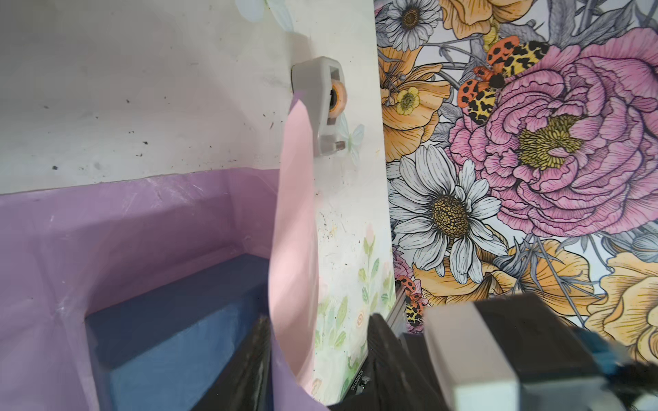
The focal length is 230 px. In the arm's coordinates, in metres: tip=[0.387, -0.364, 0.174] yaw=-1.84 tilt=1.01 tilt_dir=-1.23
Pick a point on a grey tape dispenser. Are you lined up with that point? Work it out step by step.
Grey tape dispenser: at (320, 106)
Spot straight below the gripper: (165, 270)
Gap right in the image ≈ 0.155 m
Gap up in the image ≈ 0.168 m
Image right, in the arm's axes = (cos(yaw), sin(yaw)) = (cos(-1.84), sin(-1.84)) = (-0.266, -0.964)
Image up, in the arm's axes = (-sin(yaw), cos(yaw)) = (0.964, -0.266)
Move = gap right × image right + gap up × image up = 0.155 × (-0.266, -0.964) + 0.168 × (0.964, -0.266) = (0.121, -0.194) m
Target = tip + move = (0.387, -0.364) + (0.121, -0.194) = (0.508, -0.558) m
Length of the move = √(0.121² + (-0.194)²) = 0.229 m
Lined up (within 0.02 m)? 0.229 ≥ 0.02, so no
